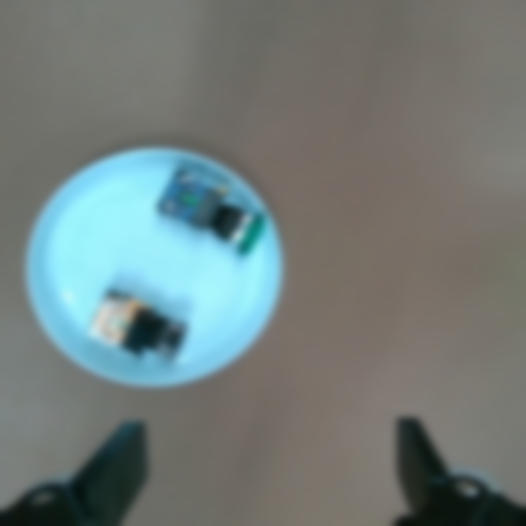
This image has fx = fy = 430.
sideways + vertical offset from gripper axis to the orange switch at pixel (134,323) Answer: Just 11.4 centimeters to the left and 0.7 centimeters up.
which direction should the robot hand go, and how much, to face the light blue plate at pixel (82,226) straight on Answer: The offset is 15.1 centimeters to the left and 8.0 centimeters up.
